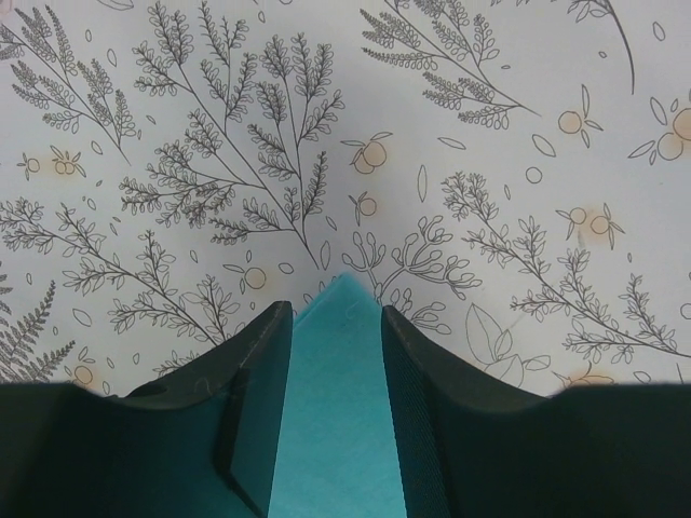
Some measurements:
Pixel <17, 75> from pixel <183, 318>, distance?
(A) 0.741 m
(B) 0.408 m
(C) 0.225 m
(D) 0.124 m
(D)

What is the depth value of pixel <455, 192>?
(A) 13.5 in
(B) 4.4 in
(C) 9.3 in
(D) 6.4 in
(D)

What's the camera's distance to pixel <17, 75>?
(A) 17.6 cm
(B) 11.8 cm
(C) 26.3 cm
(A)

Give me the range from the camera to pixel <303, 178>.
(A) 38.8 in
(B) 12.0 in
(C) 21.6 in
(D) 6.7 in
(D)

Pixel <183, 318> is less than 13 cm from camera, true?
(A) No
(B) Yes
(A)

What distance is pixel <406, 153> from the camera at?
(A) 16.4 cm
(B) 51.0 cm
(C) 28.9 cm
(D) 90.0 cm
(A)

